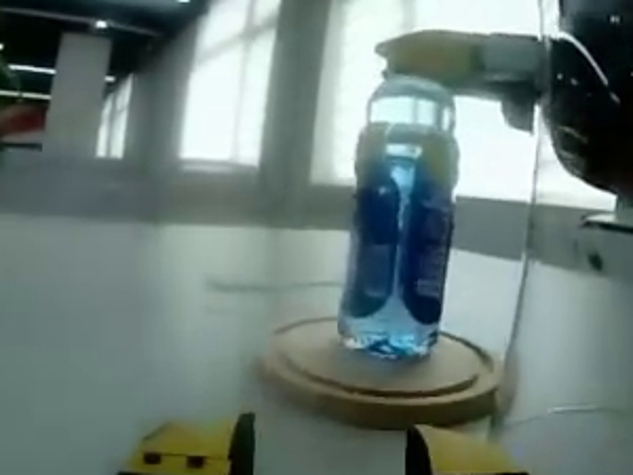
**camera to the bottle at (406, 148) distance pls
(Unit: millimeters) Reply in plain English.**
The distance from the camera to the bottle at (406, 148) is 265mm.

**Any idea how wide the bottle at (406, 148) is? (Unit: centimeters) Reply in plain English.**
In reality, the bottle at (406, 148) is 6.3cm wide.

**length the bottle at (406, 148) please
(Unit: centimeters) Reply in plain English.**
The real-world length of the bottle at (406, 148) comes to approximately 17.9cm.

